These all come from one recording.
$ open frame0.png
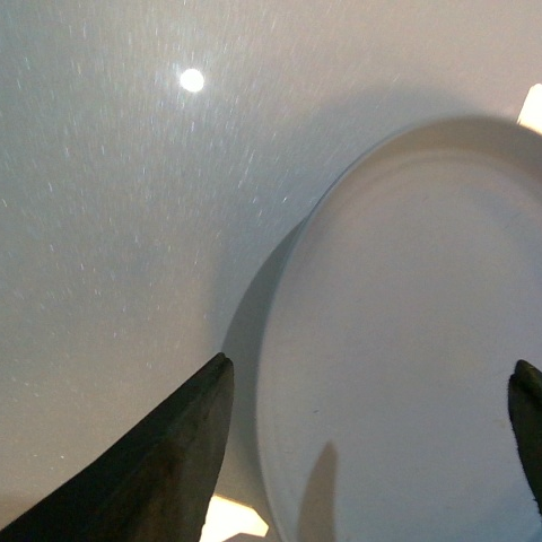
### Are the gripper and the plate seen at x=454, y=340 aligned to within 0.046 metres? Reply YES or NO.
NO

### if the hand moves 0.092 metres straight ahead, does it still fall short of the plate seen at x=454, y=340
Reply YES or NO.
NO

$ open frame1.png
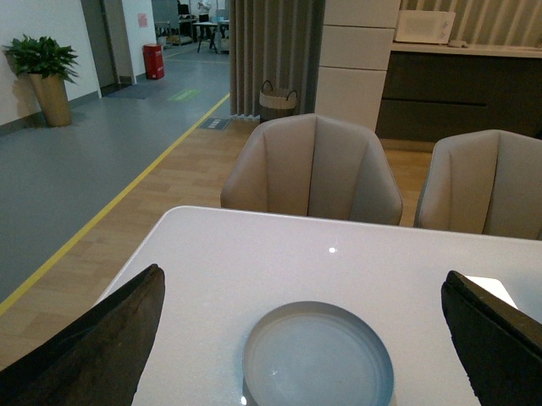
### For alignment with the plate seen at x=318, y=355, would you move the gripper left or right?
right

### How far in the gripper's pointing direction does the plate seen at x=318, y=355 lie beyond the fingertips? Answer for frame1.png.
approximately 0.223 metres

